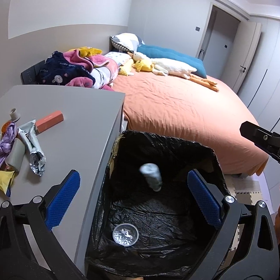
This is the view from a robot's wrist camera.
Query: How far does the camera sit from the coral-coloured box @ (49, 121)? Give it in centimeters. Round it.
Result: 23 centimeters
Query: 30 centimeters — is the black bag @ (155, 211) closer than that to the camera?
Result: no
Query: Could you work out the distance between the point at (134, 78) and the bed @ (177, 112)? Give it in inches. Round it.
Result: 21 inches
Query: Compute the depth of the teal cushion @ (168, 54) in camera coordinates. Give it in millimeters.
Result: 1514 millimeters
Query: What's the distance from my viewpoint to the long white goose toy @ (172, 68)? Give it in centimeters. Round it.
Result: 133 centimeters
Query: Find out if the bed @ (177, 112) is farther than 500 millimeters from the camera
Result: yes
